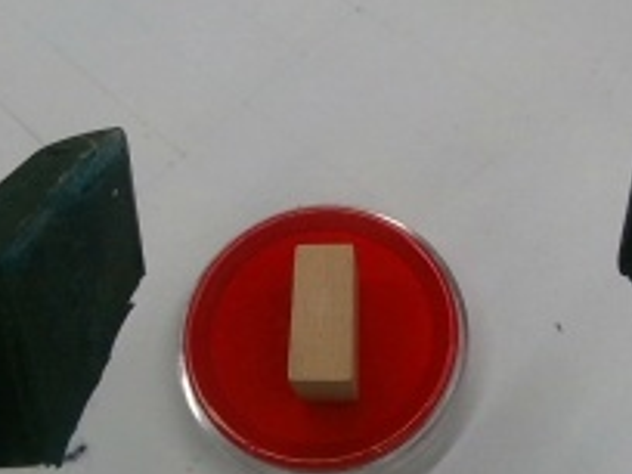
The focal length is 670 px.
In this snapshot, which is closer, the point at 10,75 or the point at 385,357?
the point at 385,357

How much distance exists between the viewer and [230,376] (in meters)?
0.185

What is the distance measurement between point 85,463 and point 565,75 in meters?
0.199

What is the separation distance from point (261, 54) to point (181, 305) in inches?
4.03

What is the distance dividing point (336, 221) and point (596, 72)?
0.112 m

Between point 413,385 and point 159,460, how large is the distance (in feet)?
0.242

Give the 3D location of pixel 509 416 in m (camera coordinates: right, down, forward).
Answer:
(0.053, 0.049, 0.184)

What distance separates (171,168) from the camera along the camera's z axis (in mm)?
236

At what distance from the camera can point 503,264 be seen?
20.4cm

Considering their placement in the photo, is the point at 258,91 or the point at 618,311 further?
the point at 258,91

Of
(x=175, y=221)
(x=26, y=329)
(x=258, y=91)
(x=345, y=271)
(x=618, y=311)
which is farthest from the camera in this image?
(x=258, y=91)

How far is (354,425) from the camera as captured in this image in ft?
0.572

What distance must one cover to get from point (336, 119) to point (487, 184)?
58mm

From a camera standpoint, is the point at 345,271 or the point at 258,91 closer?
the point at 345,271

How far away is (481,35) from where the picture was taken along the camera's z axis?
24.6cm

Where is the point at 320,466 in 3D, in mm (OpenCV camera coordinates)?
(1, 57, 171)

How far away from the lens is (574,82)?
23.1 centimetres

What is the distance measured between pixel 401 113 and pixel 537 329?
0.088m

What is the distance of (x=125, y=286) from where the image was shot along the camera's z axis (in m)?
0.106

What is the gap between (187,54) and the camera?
260 mm

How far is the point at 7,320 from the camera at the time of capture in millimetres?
73

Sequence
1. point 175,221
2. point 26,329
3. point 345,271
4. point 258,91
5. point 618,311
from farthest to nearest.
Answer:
point 258,91 → point 175,221 → point 618,311 → point 345,271 → point 26,329

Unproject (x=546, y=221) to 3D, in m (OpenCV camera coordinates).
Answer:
(0.073, -0.005, 0.209)
